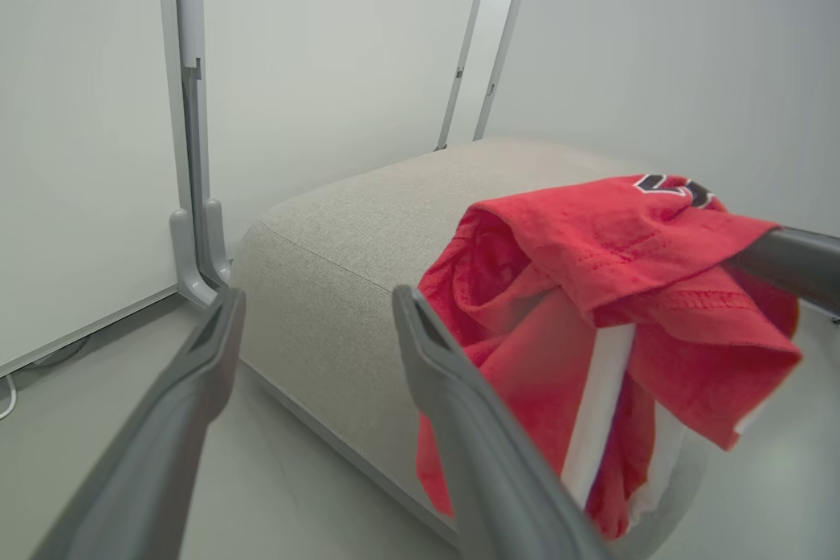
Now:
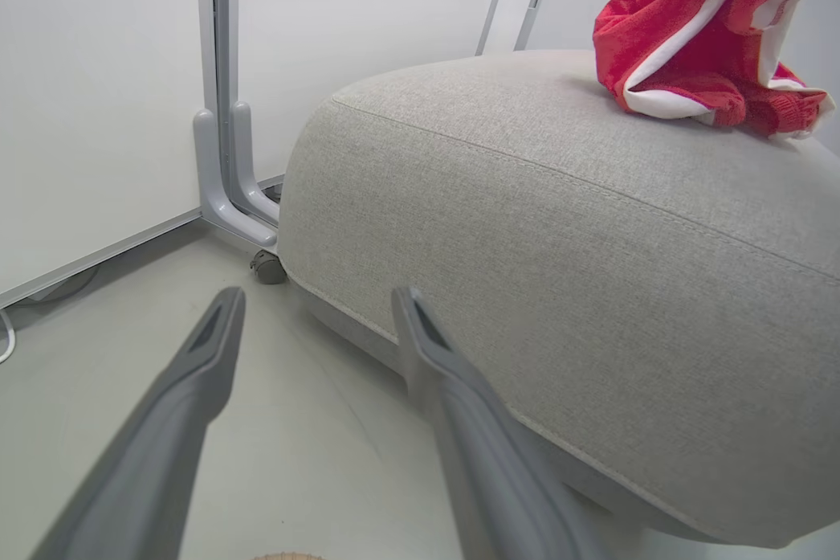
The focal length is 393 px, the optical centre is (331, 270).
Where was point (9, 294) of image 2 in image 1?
[19, 359]
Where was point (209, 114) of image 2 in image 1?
[184, 212]
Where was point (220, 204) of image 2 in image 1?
[193, 282]
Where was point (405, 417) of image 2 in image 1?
[327, 473]
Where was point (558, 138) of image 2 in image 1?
[400, 266]
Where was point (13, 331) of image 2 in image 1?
[15, 391]
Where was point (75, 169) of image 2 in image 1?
[70, 264]
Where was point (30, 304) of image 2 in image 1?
[31, 368]
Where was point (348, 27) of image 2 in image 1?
[310, 130]
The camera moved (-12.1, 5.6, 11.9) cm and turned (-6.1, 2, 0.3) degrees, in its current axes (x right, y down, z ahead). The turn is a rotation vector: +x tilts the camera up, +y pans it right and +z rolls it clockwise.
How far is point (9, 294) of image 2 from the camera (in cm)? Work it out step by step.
In image 1: (19, 359)
Lens distortion: too large to triangulate
Depth by eye ≈ 48.6 cm
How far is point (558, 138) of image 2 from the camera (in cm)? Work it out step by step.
In image 1: (400, 266)
Lens distortion: small
Corrected for the turn = (400, 266) rotated by (6.1, -2, -0.3) degrees = (386, 224)
Disparity in x = 386 - 558 = -172 px
Pixels from centre = 386 - 331 = 55 px
Depth = (focal length · move right - pixels from centre · move ahead) / disparity = (393 · (-12.1) - 55 · 11.9) / (-172) = (-4755.3 - 654.5) / (-172) = -5409.8 / (-172) = 31.5 cm
